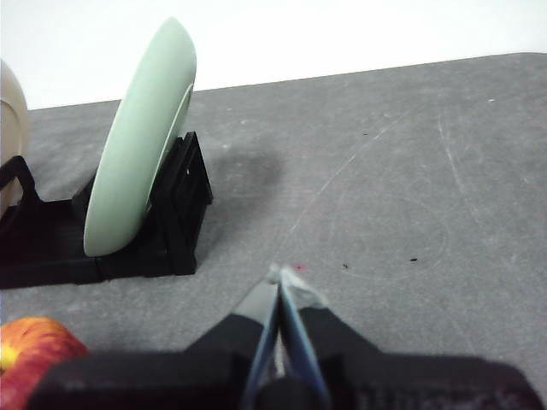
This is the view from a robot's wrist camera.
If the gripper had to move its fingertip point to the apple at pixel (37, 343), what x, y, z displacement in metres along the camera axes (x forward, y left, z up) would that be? 0.059, 0.121, -0.044
